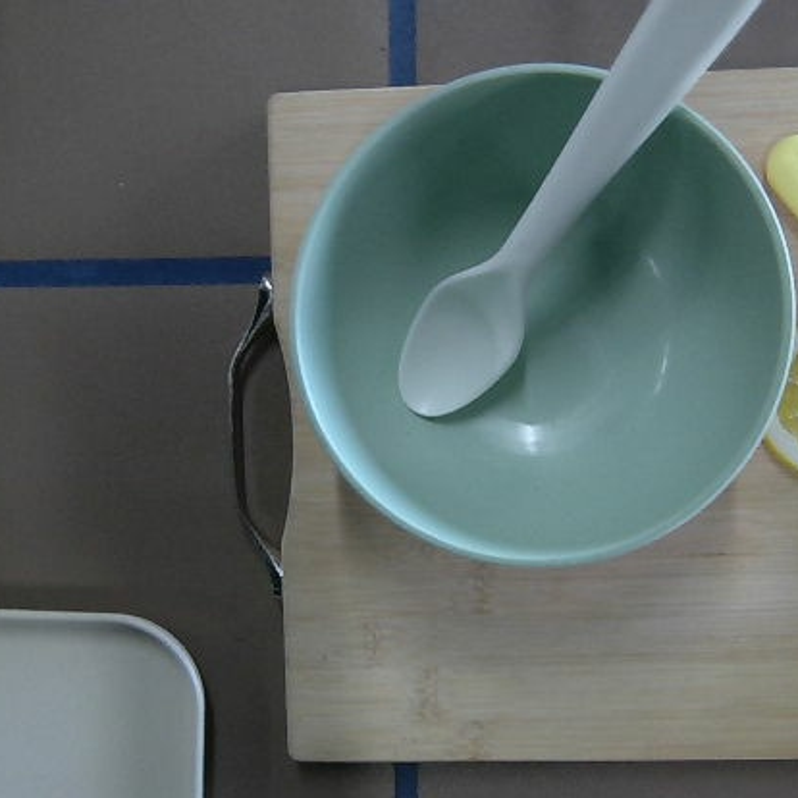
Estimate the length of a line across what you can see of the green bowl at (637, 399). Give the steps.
Actual span ≈ 13.5 cm
Edge pixels: (314, 217), (768, 419)
Span in the image = √((768 - 314)² + (419 - 217)²) = 497 px
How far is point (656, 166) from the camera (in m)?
0.258
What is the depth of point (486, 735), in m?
0.318
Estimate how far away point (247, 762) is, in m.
0.339
